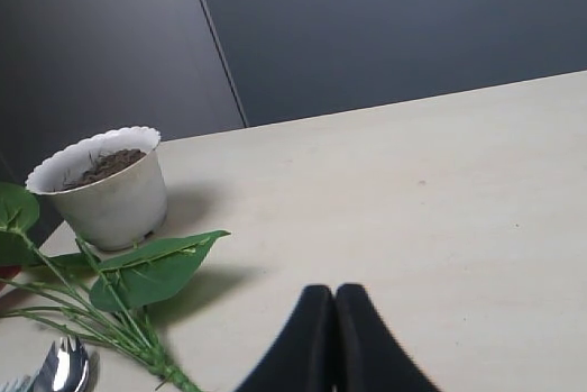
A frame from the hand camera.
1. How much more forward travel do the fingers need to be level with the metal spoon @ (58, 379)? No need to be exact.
Projected onto the approach axis, the distance from the fingertips to the metal spoon @ (58, 379) comes to 23 cm.
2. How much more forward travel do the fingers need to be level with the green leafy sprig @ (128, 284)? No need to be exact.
Projected onto the approach axis, the distance from the fingertips to the green leafy sprig @ (128, 284) comes to 29 cm.
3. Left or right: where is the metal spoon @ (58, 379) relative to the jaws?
The metal spoon @ (58, 379) lies to the gripper's left.
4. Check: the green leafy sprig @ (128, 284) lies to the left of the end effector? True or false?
True
